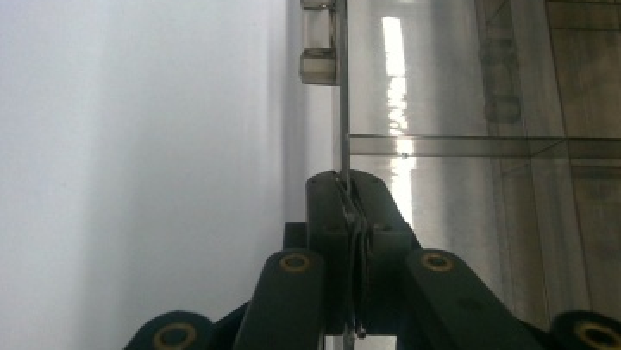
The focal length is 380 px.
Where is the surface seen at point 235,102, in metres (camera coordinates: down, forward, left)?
(-0.032, 0.164, 0.033)

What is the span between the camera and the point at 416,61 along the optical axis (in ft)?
0.568

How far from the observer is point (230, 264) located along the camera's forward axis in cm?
14.9

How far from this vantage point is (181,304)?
5.71 inches

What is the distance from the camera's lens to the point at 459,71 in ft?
0.565

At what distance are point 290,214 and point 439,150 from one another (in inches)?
2.75

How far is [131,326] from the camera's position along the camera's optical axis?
14.3 cm

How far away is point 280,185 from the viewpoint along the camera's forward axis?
0.157m

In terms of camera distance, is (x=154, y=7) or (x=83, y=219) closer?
(x=83, y=219)

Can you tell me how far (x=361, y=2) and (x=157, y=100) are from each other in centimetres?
10.5

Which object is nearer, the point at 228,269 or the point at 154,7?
the point at 228,269

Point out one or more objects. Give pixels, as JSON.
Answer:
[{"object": "box", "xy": [344, 104]}]

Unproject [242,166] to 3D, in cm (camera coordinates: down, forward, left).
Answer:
(-0.4, 15.8, 2.9)

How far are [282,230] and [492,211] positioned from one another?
8.9 centimetres

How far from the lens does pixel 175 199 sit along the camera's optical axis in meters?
0.154

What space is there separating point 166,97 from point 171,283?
0.079 m

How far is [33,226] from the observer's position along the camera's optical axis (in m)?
0.150
